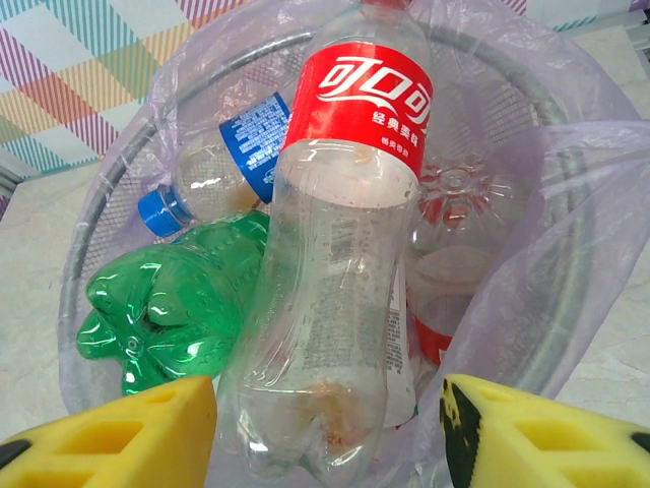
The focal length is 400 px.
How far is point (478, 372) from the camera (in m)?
0.129
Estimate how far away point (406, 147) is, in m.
0.155
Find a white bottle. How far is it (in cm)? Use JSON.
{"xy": [303, 385], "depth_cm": 13.6}
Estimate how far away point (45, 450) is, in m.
0.061
